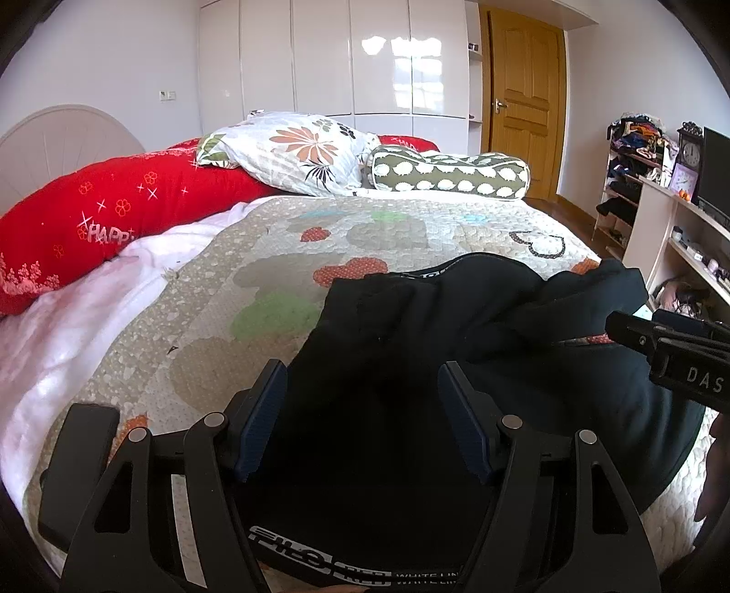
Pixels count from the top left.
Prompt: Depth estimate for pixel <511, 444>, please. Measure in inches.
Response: ~2.4 in

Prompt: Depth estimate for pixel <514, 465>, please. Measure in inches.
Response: ~2.1 in

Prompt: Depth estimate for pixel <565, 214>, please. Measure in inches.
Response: ~82.9 in

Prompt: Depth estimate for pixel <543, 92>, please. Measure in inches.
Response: ~70.0 in

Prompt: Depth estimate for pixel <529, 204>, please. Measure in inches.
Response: ~90.3 in

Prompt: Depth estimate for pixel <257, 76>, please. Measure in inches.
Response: ~59.1 in

